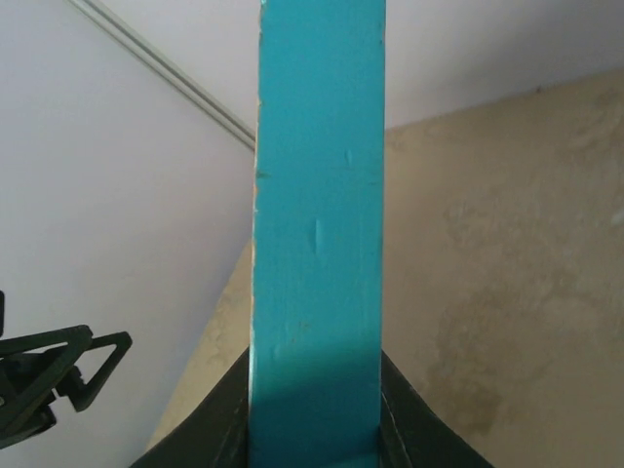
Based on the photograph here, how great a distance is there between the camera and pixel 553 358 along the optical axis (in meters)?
0.31

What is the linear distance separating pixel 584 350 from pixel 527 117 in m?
0.29

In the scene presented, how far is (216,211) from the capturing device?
0.81 meters

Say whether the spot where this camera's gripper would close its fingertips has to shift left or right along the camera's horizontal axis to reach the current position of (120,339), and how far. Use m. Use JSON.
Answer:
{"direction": "left", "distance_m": 0.188}

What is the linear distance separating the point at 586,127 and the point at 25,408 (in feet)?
1.82

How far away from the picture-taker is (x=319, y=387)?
0.06 meters

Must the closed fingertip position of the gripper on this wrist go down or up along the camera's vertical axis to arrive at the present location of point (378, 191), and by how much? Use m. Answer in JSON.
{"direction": "up", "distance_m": 0.040}

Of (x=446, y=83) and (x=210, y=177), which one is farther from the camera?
(x=210, y=177)

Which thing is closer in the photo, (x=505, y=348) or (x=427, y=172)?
(x=505, y=348)

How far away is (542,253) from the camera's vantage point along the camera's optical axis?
1.195 feet

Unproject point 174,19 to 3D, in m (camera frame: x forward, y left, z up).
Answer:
(0.615, 0.225, 0.345)

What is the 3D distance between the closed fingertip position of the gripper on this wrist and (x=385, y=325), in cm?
37.2

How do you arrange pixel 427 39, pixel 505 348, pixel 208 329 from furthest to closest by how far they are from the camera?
1. pixel 208 329
2. pixel 427 39
3. pixel 505 348

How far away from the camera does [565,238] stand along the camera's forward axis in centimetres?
35.7

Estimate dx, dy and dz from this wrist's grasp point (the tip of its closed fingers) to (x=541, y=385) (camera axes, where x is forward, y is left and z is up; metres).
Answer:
(0.207, -0.183, -0.090)

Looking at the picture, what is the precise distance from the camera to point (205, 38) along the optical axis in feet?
2.06

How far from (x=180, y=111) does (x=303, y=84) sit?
77.8 centimetres

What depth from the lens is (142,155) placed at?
0.71m

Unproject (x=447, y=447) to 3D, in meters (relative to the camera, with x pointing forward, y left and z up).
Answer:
(0.052, -0.018, -0.029)

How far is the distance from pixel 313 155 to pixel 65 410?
0.79 meters

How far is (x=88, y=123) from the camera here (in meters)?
0.66

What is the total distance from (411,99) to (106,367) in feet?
1.73

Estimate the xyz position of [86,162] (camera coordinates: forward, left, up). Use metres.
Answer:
(0.656, 0.392, 0.121)

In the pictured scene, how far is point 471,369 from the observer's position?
1.138ft

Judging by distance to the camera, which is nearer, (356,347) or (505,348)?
(356,347)

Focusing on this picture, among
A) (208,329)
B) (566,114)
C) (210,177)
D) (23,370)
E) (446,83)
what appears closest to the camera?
(23,370)

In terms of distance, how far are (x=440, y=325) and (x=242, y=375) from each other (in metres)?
0.37
